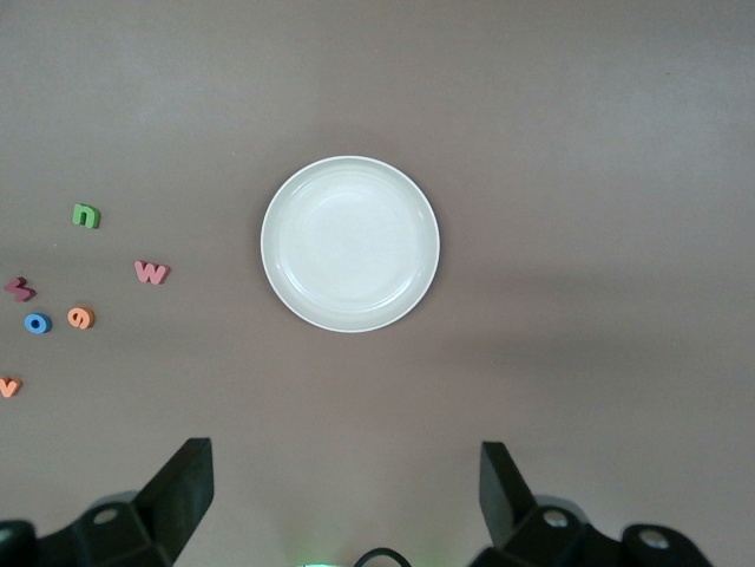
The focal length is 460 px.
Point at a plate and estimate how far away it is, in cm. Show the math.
Position in the image: (349, 241)
Edges: (261, 244), (439, 244)
Size in the image = 439 - 261 = 178 px
Physical size ≈ 19.8 cm
Distance = focal length × physical size / size in the image = 460 × 19.8 / 178 = 51.2 cm
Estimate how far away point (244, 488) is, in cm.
61.6
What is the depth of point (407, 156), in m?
0.51
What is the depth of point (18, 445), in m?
0.60
